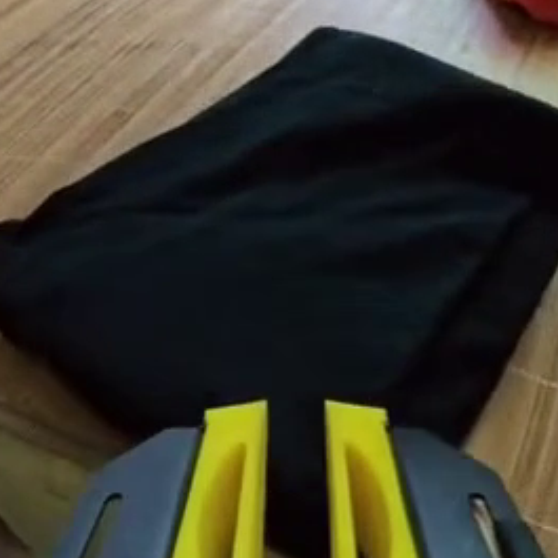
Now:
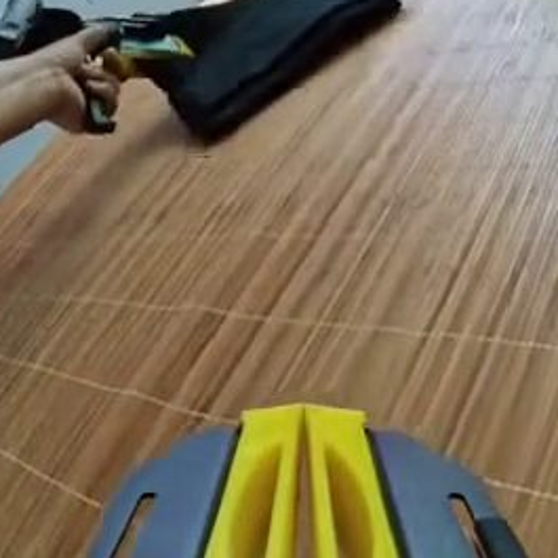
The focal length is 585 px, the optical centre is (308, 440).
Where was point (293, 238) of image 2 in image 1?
[194, 71]
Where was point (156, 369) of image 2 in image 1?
[68, 147]
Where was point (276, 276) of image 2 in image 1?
[179, 93]
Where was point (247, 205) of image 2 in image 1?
[154, 46]
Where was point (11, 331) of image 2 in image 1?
out of view
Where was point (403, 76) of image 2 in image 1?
out of view
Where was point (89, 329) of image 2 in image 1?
out of view
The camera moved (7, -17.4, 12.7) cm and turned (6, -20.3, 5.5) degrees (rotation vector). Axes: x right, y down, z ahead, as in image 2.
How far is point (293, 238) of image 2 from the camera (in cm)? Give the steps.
Same point in image 1: (194, 71)
Lens distortion: too large to triangulate
Estimated depth ≈ 54.7 cm
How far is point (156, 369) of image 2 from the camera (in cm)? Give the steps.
Same point in image 1: (68, 147)
Lens distortion: too large to triangulate
Estimated depth ≈ 52.9 cm
